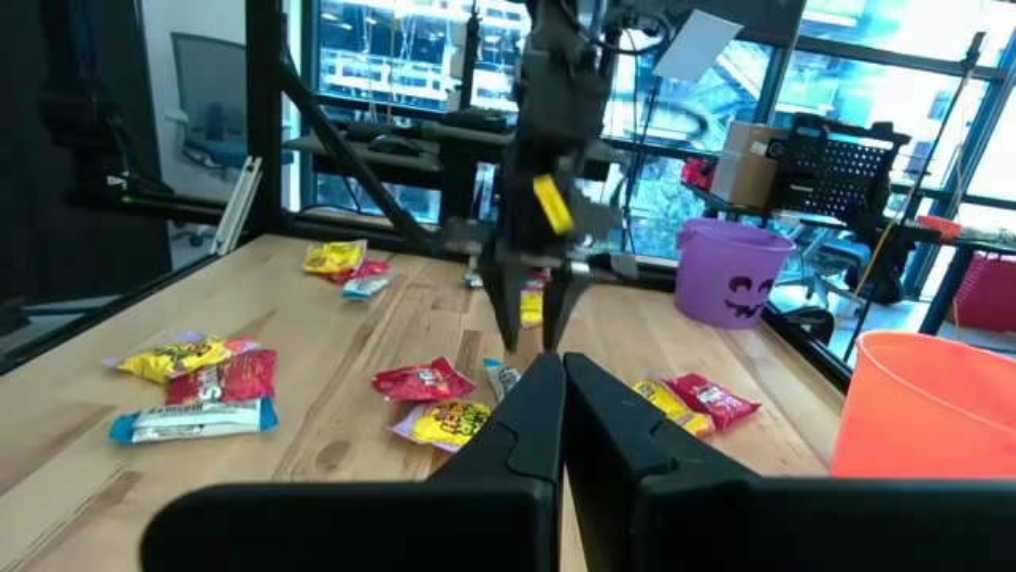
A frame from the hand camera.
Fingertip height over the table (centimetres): 19
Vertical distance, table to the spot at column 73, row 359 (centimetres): 0
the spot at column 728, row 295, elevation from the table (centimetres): 5
